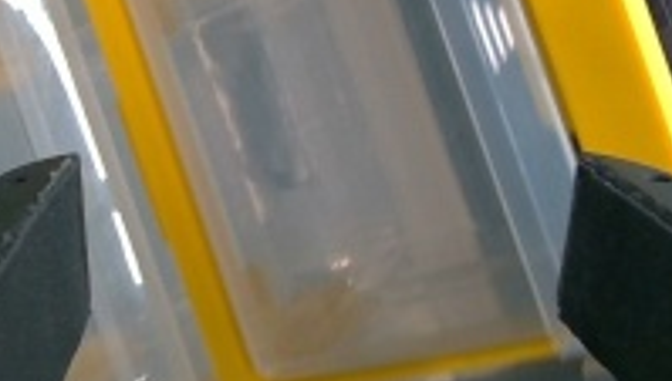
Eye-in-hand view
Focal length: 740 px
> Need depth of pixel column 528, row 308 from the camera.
15 centimeters
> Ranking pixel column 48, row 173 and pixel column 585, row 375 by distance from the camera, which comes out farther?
Pixel column 585, row 375
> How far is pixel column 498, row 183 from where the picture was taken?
15 centimeters
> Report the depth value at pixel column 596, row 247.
10 centimeters
